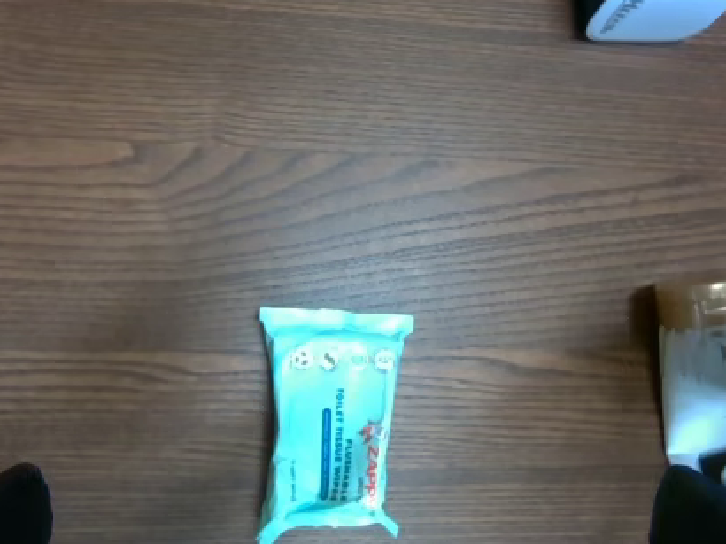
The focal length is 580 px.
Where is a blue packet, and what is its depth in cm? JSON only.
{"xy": [332, 346], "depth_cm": 32.0}
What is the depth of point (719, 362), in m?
0.331
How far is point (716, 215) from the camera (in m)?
0.390
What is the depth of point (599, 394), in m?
0.366
